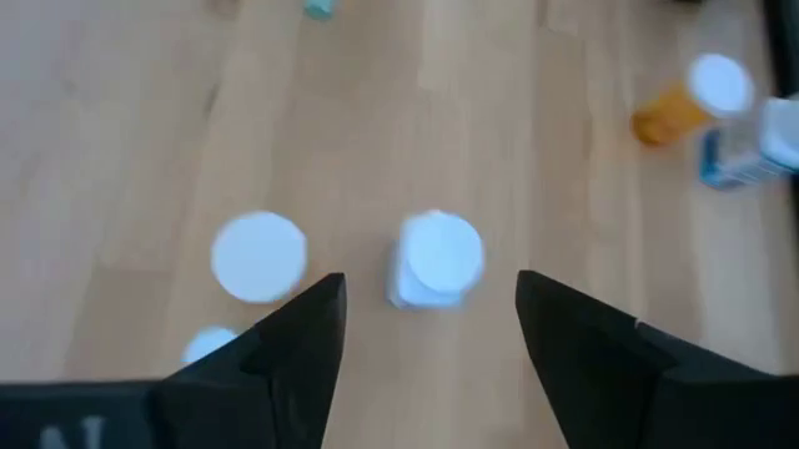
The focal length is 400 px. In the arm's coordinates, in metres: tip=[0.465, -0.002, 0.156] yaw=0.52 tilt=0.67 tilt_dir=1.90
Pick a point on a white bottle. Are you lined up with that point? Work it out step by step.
White bottle: at (437, 268)
Spot straight below the gripper: (379, 323)
Gap right in the image: about 0.019 m
Gap up in the image: about 0.021 m
Image right, in the arm's axes = (cos(yaw), sin(yaw)) = (cos(0.52), sin(0.52)) = (0.868, 0.497)
Image up, in the arm's axes = (-sin(yaw), cos(yaw)) = (-0.497, 0.868)
Move = gap right * image right + gap up * image up = 0.019 * (0.868, 0.497) + 0.021 * (-0.497, 0.868) = (0.006, 0.028) m
Goal = tip + move = (0.465, -0.002) + (0.006, 0.028) = (0.471, 0.026) m
Length of the move = sqrt(0.006^2 + 0.028^2) = 0.029 m
Lined up (within 0.02 m)? 0.029 >= 0.02, so no
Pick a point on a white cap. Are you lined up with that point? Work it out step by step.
White cap: at (259, 257)
Spot straight below the gripper: (379, 323)
Gap right in the image: about -0.067 m
Gap up in the image: about 0.027 m
Image right, in the arm's axes = (cos(yaw), sin(yaw)) = (cos(0.52), sin(0.52)) = (0.868, 0.497)
Image up, in the arm's axes = (-sin(yaw), cos(yaw)) = (-0.497, 0.868)
Move = gap right * image right + gap up * image up = -0.067 * (0.868, 0.497) + 0.027 * (-0.497, 0.868) = (-0.072, -0.010) m
Goal = tip + move = (0.465, -0.002) + (-0.072, -0.010) = (0.393, -0.012) m
Length of the move = sqrt((-0.072)^2 + (-0.010)^2) = 0.073 m
Lined up (within 0.02 m)? 0.073 >= 0.02, so no
